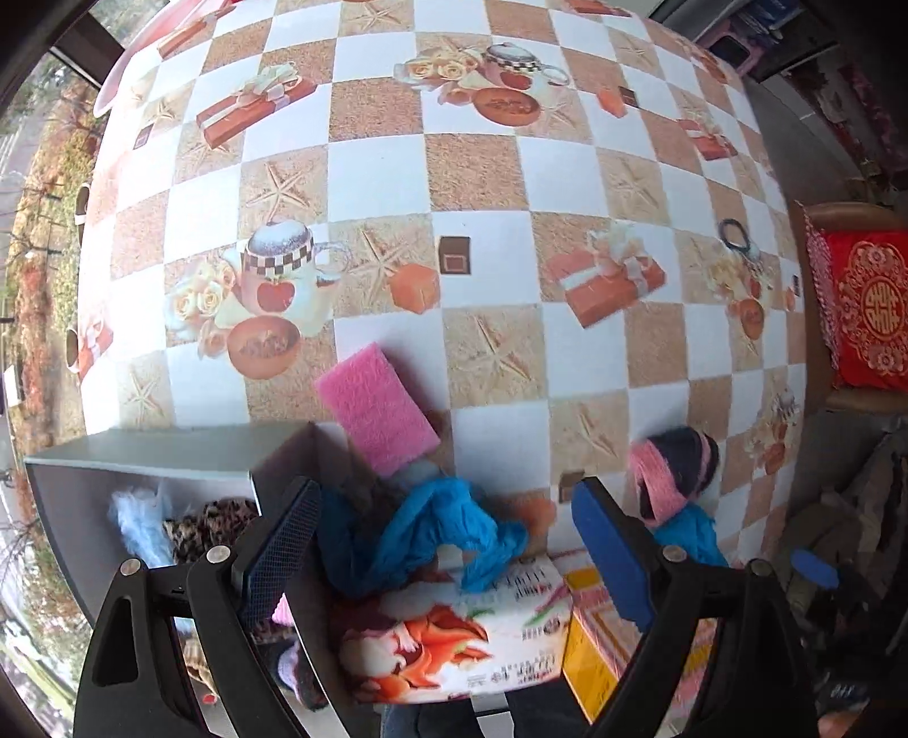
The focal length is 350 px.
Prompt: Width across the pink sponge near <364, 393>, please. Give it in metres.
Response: The pink sponge near <364, 393>: about 0.041 metres.

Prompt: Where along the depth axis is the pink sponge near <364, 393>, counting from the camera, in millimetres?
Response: Close to 189 millimetres.

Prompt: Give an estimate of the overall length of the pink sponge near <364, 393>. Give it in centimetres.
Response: 6.8 centimetres.

